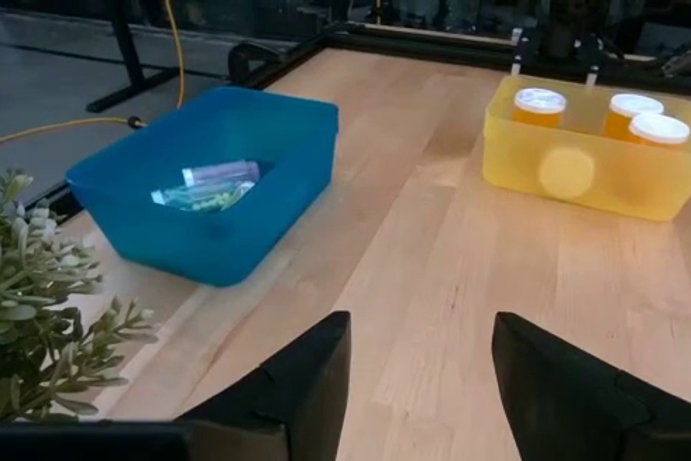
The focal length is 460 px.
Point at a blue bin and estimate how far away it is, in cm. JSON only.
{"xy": [240, 124], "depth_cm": 43.9}
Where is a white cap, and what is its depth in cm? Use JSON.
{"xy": [663, 128], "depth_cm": 38.7}
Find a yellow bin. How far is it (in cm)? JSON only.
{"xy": [560, 162], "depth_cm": 39.1}
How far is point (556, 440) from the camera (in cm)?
7.6
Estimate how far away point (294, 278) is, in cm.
32.7
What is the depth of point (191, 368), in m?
0.266
